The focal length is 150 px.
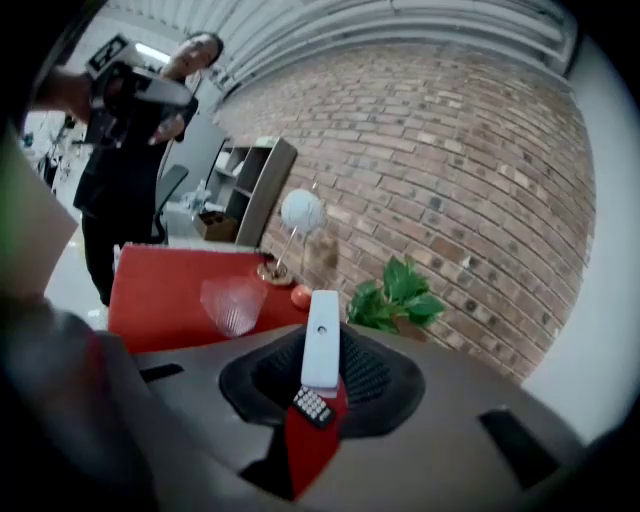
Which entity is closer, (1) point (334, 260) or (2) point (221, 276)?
(2) point (221, 276)

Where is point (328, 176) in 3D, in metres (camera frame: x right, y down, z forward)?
(0.012, -0.338, 0.628)

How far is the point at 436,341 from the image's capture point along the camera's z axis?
392 mm

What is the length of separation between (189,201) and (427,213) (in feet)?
4.593

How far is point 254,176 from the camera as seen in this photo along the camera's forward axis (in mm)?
859

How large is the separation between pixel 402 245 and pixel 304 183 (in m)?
0.531

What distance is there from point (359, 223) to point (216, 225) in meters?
0.653

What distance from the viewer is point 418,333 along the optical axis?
16.76 inches

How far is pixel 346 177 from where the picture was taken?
1.917ft

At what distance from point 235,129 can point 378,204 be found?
1.914 m

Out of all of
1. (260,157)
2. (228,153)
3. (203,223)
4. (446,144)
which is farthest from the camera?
(228,153)

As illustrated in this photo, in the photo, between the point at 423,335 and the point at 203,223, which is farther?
the point at 203,223

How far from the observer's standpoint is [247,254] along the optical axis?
66.4cm

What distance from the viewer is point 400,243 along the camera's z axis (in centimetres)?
47.5

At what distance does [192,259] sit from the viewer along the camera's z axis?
16.59 inches

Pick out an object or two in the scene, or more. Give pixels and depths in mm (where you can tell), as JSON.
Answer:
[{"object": "white bar", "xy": [322, 337], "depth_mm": 85}, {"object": "black remote", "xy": [311, 406]}]

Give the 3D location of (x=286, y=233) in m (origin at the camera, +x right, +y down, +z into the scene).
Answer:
(-0.198, -0.094, 0.739)

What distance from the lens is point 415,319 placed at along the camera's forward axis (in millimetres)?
312
